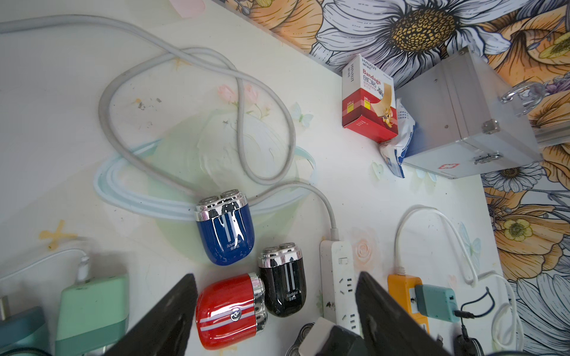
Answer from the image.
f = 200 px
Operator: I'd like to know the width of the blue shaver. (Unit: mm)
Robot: 54mm or so.
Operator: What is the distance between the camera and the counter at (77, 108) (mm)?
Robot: I'd say 201mm.
